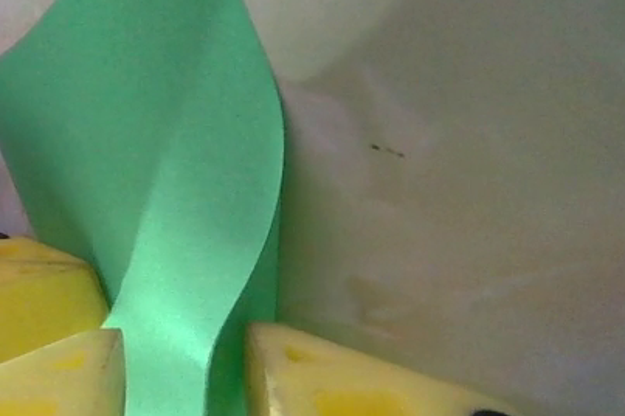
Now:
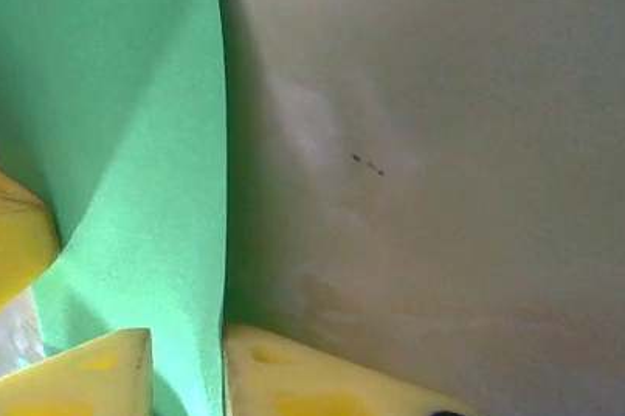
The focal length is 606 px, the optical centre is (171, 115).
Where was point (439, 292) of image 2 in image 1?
[478, 258]
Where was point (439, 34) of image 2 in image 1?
[425, 14]
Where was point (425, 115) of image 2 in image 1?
[429, 90]
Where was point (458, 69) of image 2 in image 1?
[448, 40]
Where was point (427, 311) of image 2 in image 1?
[471, 280]
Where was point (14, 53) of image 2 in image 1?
[43, 130]
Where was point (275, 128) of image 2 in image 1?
[296, 138]
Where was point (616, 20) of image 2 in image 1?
out of view
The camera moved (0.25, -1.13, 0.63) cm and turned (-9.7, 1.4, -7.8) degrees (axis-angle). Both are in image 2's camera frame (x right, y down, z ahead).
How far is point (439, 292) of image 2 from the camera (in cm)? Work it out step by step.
Match in image 1: (478, 258)
Lens distortion: small
With the camera's turn undone = (478, 258) rotated by (9.7, -1.4, 7.8) degrees = (436, 189)
Disparity in y = 189 - 292 = -103 px
Pixels from centre = 189 - 115 = 74 px
Depth = (focal length * move down - pixels from centre * move ahead) / disparity = (606 * (-1.13) - 74 * 0.63) / (-103) = (-684.78 - 46.62) / (-103) = -731.4 / (-103) = 7.1 cm
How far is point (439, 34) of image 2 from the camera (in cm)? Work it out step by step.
Match in image 1: (425, 14)
Lens distortion: small
With the camera's turn undone = (425, 14) rotated by (9.7, -1.4, 7.8) degrees = (436, -57)
Disparity in y = -57 - 34 = -91 px
Pixels from centre = -57 - 115 = -172 px
Depth = (focal length * move down - pixels from centre * move ahead) / disparity = (606 * (-1.13) - (-172) * 0.63) / (-91) = (-684.78 - (-108.36)) / (-91) = -576.42 / (-91) = 6.3 cm
